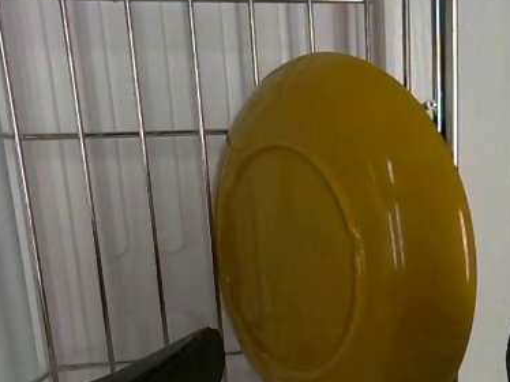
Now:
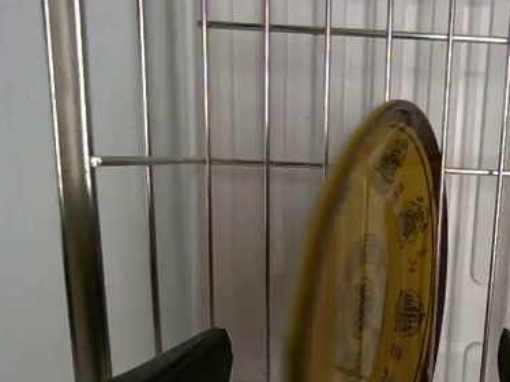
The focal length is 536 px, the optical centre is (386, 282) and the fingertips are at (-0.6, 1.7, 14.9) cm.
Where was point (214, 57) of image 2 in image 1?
[16, 26]
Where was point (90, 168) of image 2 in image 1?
out of view
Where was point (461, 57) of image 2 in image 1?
[281, 20]
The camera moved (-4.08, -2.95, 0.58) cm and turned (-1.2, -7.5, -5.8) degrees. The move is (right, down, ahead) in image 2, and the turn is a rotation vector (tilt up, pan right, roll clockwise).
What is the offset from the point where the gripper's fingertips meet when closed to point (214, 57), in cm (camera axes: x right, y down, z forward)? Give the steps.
In image 1: (16, 26)
Lens distortion: small
Corrected for the turn = (16, 26) rotated by (1.2, 7.5, 5.8) degrees = (134, 1)
Parallax in x = 134 - 214 = -80 px
Pixels from centre = 134 - 386 = -252 px
Depth = (focal length × move right - pixels from centre × move ahead) / parallax = (536 × (-4.08) - (-252) × 0.58) / (-80) = (-2186.88 - (-146.16)) / (-80) = -2040.72 / (-80) = 25.5 cm
Right of the camera = (x - centre x) × depth / focal length = (214 - 386) × 25.5 / 536 = -8.2 cm
Down from the camera = (y - centre y) × depth / focal length = (57 - 282) × 25.5 / 536 = -10.7 cm
Offset = (right, down, depth) - fingertips = (-8.2, -10.7, 25.5) - (-0.6, 1.7, 14.9) = (-7.6, -12.4, 10.6) cm
Between the fingers? no
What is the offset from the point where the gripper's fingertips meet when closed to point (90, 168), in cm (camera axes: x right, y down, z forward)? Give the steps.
In image 1: out of view, so can't triangulate
Depth by eye ≈ 14.5 cm
Right of the camera = (x - centre x) × depth / focal length = (90 - 386) × 14.5 / 536 = -8.0 cm
Down from the camera = (y - centre y) × depth / focal length = (168 - 282) × 14.5 / 536 = -3.1 cm
Offset = (right, down, depth) - fingertips = (-8.0, -3.1, 14.5) - (-0.6, 1.7, 14.9) = (-7.4, -4.8, -0.4) cm
Between the fingers? no
